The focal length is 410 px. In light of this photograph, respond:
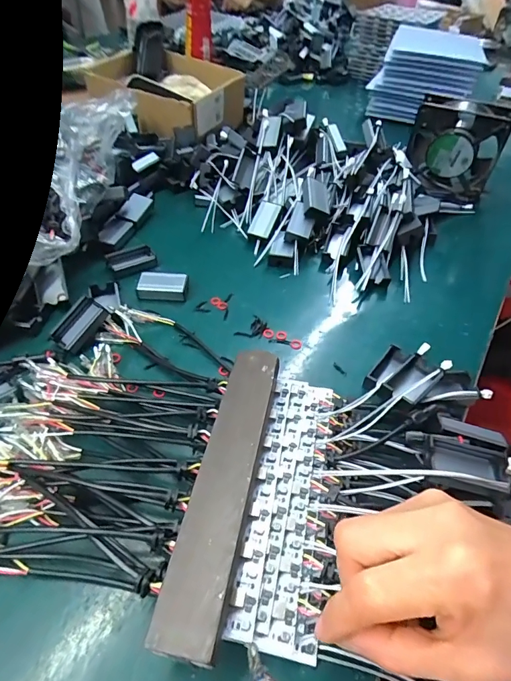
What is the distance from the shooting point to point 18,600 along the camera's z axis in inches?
9.56

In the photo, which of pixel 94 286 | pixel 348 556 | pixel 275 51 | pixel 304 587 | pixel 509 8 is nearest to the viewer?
pixel 348 556

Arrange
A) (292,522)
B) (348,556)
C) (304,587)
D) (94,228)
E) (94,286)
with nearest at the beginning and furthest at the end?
(348,556), (304,587), (292,522), (94,286), (94,228)

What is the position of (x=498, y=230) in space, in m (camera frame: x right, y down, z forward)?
(0.335, -0.152, 0.565)

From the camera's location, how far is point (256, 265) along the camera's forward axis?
472 millimetres

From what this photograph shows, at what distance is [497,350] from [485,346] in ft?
1.021

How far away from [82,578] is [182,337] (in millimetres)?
209

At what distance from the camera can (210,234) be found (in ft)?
1.649

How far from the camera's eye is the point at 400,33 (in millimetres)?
852

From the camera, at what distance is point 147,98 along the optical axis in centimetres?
57.5

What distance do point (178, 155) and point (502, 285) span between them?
454mm

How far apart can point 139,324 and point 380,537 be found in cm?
29.3

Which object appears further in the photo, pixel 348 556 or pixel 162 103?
pixel 162 103

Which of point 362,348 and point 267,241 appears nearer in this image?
point 362,348

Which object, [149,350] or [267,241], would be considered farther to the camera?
[267,241]

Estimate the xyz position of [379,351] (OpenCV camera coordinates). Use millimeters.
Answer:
(119, 11, 393)

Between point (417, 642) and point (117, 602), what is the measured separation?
0.168 metres

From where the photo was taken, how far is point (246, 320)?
1.368ft

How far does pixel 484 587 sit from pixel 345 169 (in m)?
0.468

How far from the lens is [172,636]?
0.198m

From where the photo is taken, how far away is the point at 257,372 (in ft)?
1.023

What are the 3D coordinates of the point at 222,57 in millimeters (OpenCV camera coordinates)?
(-71, -619, 896)

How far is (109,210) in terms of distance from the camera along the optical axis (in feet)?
1.618
